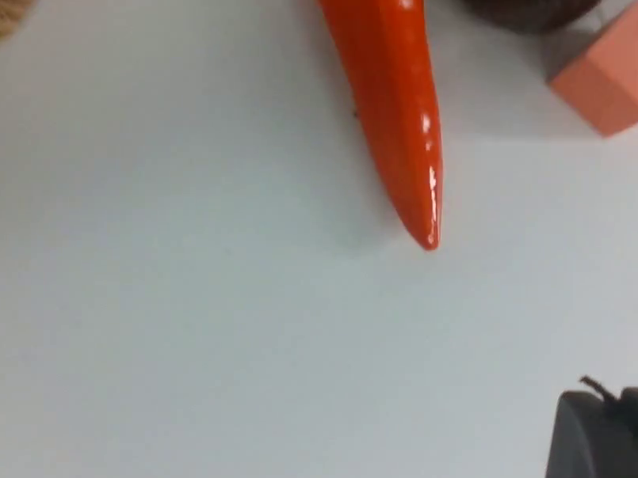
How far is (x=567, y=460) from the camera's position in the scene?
10.4cm

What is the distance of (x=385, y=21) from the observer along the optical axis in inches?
9.42

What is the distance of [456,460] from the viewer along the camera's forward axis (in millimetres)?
266

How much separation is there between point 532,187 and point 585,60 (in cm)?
5.3

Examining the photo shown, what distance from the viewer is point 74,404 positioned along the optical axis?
9.78 inches

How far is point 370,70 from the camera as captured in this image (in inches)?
9.59

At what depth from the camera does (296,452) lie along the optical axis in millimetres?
257

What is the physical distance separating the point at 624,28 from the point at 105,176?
7.75 inches

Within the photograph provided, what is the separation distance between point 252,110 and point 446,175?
81mm

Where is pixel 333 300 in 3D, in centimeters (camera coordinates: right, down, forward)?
(0.5, 2.3, 26.9)

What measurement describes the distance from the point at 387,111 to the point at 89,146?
0.363ft

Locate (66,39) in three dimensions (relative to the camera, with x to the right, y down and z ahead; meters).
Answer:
(-0.094, -0.074, 0.273)

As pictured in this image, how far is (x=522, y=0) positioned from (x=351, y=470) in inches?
6.99

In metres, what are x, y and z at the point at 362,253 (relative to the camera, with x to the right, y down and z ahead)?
(0.017, 0.006, 0.275)

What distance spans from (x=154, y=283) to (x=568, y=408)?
182 millimetres

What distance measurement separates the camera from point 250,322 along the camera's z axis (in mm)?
263

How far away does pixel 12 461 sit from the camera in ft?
0.794

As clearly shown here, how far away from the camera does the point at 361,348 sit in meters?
0.268
